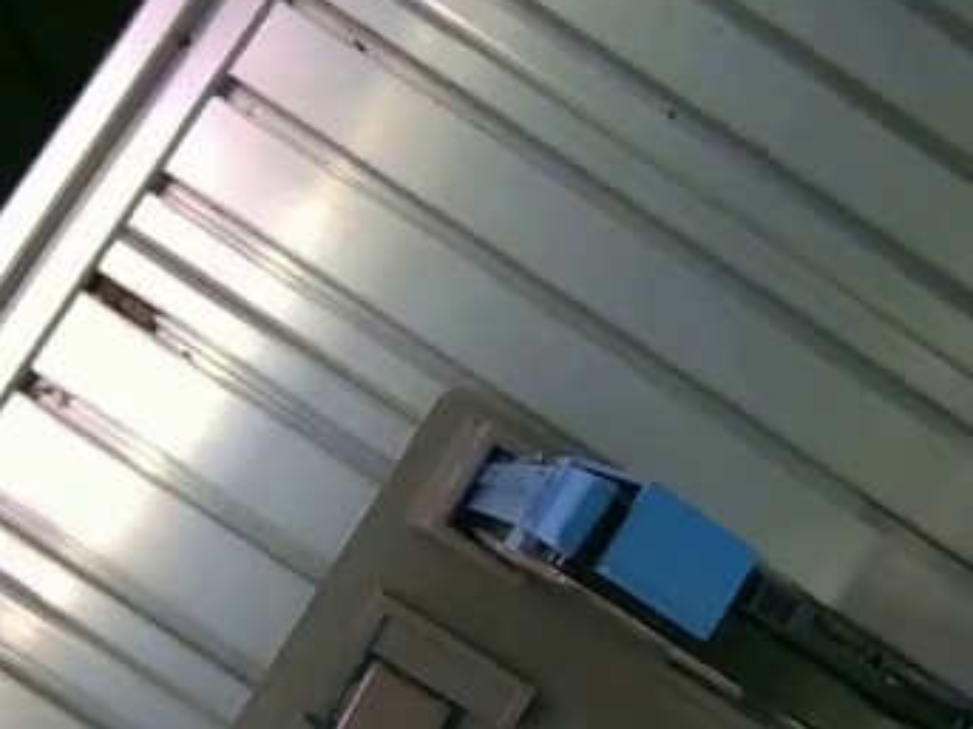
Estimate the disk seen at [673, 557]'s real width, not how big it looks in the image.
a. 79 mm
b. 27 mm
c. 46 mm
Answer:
b.
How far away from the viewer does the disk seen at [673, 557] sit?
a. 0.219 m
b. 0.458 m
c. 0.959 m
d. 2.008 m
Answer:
a.
